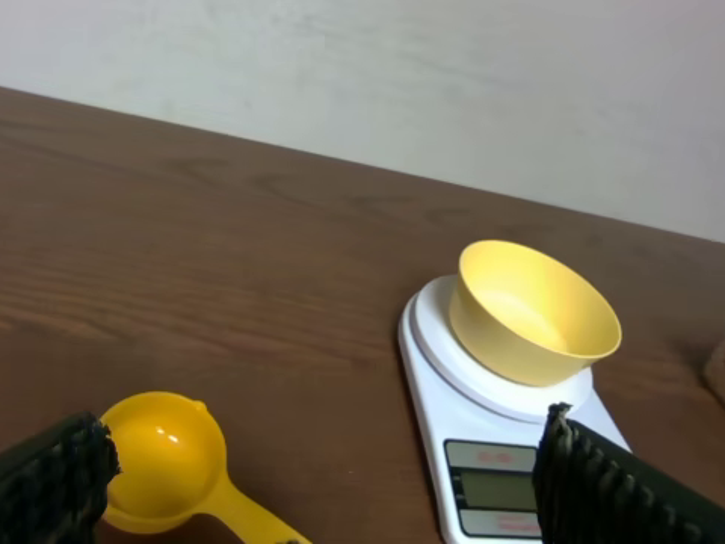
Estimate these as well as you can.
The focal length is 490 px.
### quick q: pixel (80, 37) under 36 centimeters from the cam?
nope

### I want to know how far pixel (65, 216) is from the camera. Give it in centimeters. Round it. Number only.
38

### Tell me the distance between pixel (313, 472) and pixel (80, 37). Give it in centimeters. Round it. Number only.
50

